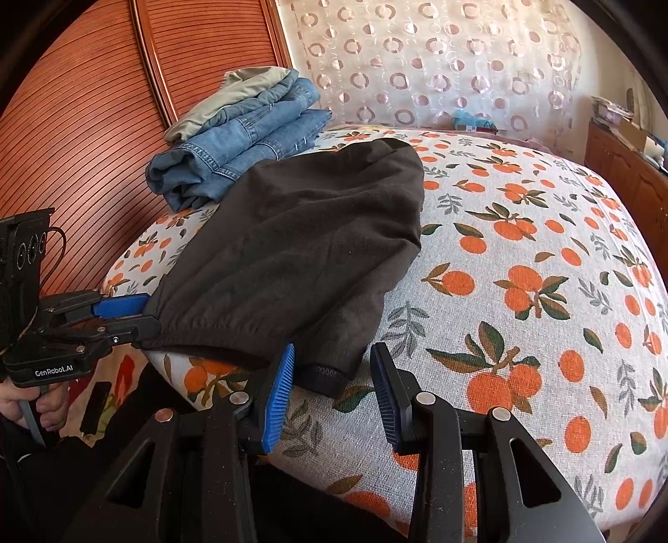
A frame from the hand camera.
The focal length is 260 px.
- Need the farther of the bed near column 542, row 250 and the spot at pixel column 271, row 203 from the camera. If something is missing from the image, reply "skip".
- the spot at pixel column 271, row 203
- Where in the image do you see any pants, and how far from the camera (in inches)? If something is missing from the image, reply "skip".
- column 301, row 250, 7.0 inches
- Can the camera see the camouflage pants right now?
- no
